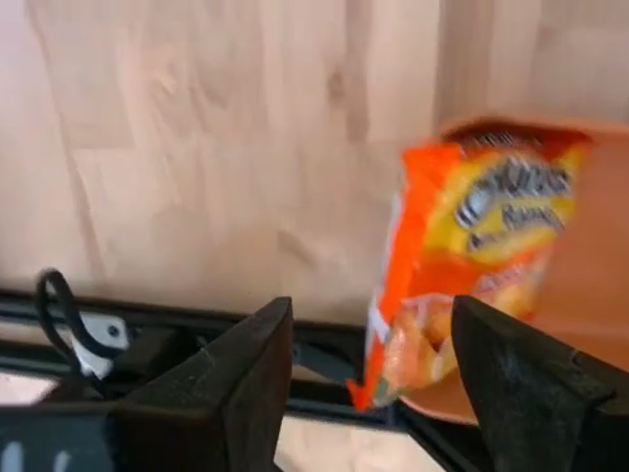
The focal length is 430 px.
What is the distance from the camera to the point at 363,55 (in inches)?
8.96

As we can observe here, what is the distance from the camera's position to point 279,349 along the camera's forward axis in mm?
86

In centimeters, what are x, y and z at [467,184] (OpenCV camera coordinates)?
(5.8, -1.9, 15.7)

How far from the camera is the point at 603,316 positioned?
0.247m

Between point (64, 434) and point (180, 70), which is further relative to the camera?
point (180, 70)

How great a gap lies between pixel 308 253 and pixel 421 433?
0.127 m

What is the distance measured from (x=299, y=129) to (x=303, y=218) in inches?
2.22

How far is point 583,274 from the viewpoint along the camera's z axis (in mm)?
243

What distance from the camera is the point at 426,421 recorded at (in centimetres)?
22.4

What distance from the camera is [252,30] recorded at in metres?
0.236

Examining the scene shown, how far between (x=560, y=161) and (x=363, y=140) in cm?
10.5

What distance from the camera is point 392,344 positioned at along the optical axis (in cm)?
18.3

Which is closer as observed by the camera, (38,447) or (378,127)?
(38,447)

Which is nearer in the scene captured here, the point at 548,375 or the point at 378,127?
the point at 548,375

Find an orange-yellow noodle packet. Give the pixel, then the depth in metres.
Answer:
(478, 249), 0.176 metres

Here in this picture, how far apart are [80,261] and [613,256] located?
0.363 metres

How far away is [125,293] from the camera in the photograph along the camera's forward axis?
333mm

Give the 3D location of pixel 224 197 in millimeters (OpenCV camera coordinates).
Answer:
(-58, -25, 281)
